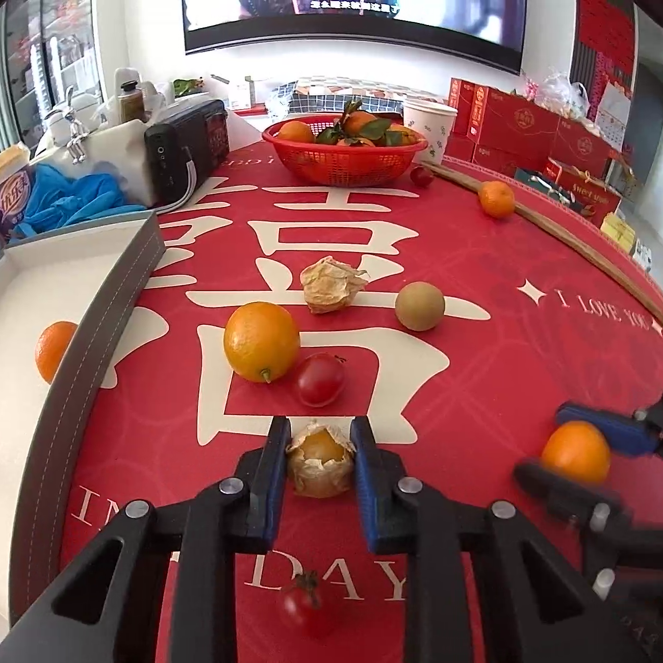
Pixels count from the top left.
> Seen from the camera, does reaching the tangerine seen at (262, 339) from its left put the hand between the kiwi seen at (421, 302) and the tangerine seen at (262, 339)?
No
> A mislabeled point sits on the paper cup although it was supposed to mark the tangerine seen at (262, 339). Is the mistake an offset to the right or left?
Right
> Suppose a person claims the paper cup is closer to the lens than the kiwi. Is that person wrong or right?
Wrong
> Suppose the kiwi and the paper cup were aligned directly in front of the lens, one behind the other. Which would be hidden, the kiwi or the paper cup?
The paper cup
> With y measured downward from the top of the image, whose center has the lower y number, the paper cup or the kiwi?
The paper cup
